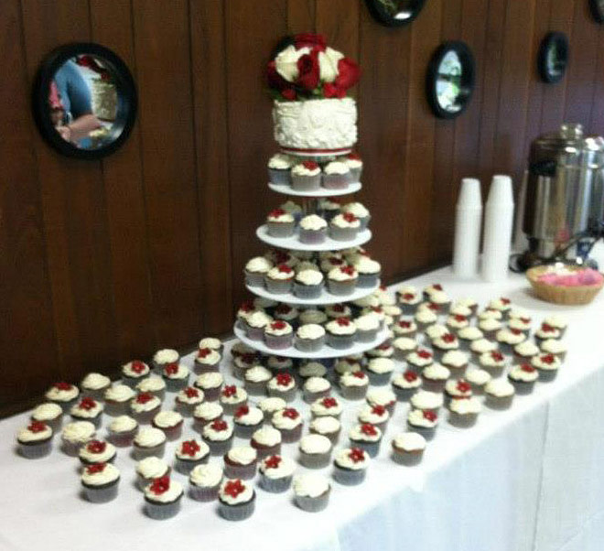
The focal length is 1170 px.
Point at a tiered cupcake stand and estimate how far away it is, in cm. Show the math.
Position in the image: (325, 295)
Edges: (310, 359), (312, 157)
Size in pixels = √((312 - 310)² + (359 - 157)²) = 202 px
Real size ≈ 44.0 cm
Distance from the camera = focal length · real size / size in pixels = 1170 · 44.0 / 202 = 254.9 cm
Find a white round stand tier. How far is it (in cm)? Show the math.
Position in the image: (316, 354)
Edges: (235, 334), (378, 345)
Size in pixels = √((378 - 235)² + (345 - 334)²) = 143 px
Real size ≈ 31.4 cm
Distance from the camera = focal length · real size / size in pixels = 1170 · 31.4 / 143 = 256.9 cm
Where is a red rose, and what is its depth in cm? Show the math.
Position in the image: (308, 70)
Edges: (307, 90), (313, 49)
Size in pixels = √((313 - 307)² + (90 - 49)²) = 41 px
Real size ≈ 8.6 cm
Distance from the camera = focal length · real size / size in pixels = 1170 · 8.6 / 41 = 245.4 cm
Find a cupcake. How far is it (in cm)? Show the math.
Position in the image: (163, 498)
Edges: (155, 519), (170, 480)
Size in pixels = √((170 - 155)² + (519 - 480)²) = 42 px
Real size ≈ 7.9 cm
Distance from the camera = focal length · real size / size in pixels = 1170 · 7.9 / 42 = 220.1 cm
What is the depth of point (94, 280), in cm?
263.0
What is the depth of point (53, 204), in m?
2.507
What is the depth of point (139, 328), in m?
2.747
